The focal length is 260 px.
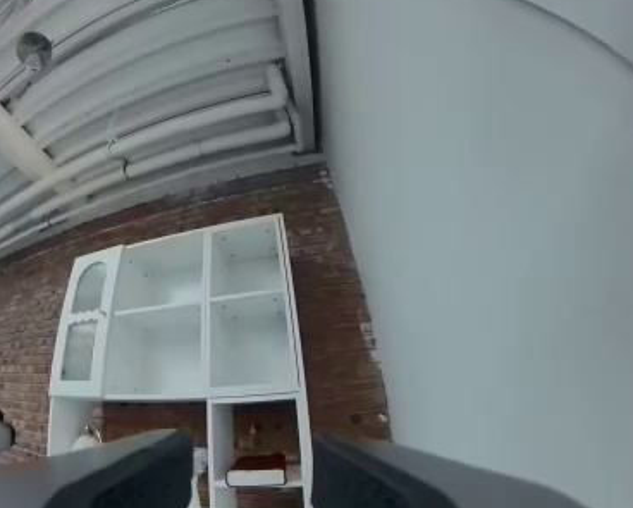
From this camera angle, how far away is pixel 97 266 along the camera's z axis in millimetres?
894

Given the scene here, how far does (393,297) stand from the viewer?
871 millimetres

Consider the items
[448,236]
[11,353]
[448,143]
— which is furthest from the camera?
[11,353]

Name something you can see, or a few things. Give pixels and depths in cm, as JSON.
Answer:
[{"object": "distant book", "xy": [260, 472], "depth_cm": 51.0}]

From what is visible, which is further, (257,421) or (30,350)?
(30,350)

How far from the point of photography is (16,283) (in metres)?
1.239

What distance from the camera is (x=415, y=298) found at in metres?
0.723

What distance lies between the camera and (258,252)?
1157 mm

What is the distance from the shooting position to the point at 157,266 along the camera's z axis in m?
1.084

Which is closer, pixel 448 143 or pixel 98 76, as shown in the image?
pixel 448 143

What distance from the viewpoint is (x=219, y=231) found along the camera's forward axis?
3.266ft

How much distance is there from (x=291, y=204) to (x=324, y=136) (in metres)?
0.487

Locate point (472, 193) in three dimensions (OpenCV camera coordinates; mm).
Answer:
(285, -114, 471)

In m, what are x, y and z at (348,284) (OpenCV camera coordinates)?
(0.146, 0.138, 1.201)

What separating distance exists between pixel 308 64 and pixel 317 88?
19.8cm

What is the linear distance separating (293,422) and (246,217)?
1068 millimetres

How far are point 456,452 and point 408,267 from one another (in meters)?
0.482

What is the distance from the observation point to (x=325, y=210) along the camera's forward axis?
1.441m
